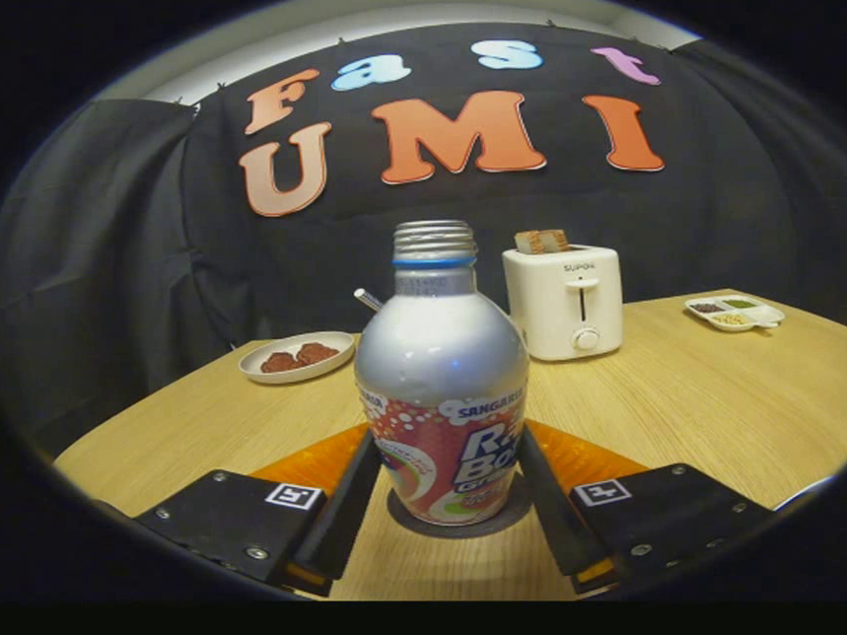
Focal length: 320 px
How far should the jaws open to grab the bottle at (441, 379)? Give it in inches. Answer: approx. 2.3 inches
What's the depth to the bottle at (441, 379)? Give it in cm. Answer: approx. 9.6 centimeters
